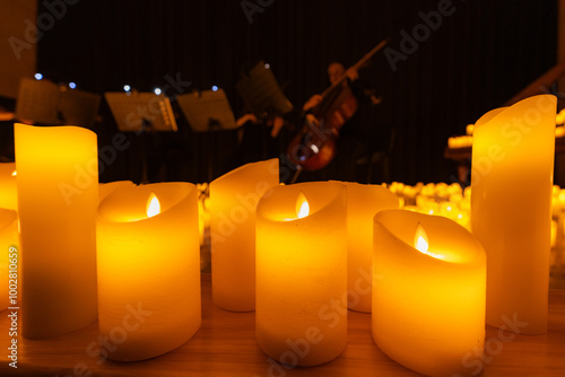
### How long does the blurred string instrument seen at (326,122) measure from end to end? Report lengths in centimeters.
124.5 centimeters

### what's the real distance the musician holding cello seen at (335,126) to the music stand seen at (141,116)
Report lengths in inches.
54.4 inches

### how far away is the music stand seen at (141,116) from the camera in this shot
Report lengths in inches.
105.6 inches

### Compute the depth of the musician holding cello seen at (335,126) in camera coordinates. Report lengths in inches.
130.3 inches

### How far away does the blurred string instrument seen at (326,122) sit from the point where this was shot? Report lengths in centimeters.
332.8 centimeters

